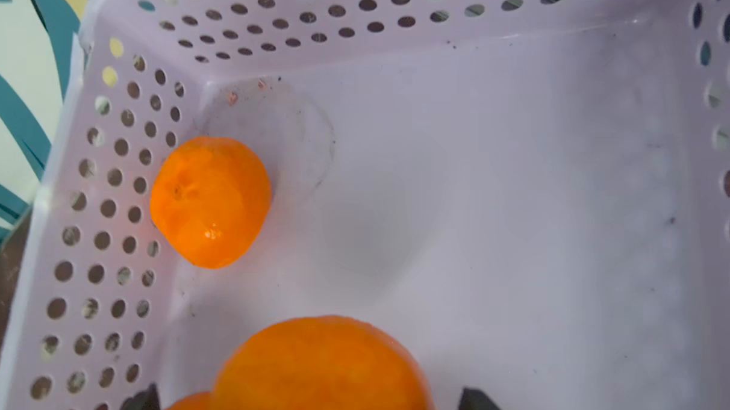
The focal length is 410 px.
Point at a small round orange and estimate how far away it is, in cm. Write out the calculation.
Pixel: (213, 186)
Endpoints: (176, 250), (246, 146)
Apparent span = √((246 − 176)² + (250 − 146)²) = 125 px
Physical span ≈ 5.8 cm
Distance = focal length × physical span / apparent span = 410 × 5.8 / 125 = 19.0 cm
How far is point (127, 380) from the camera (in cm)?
20.9
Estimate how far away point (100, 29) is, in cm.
19.7
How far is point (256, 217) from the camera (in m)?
0.199
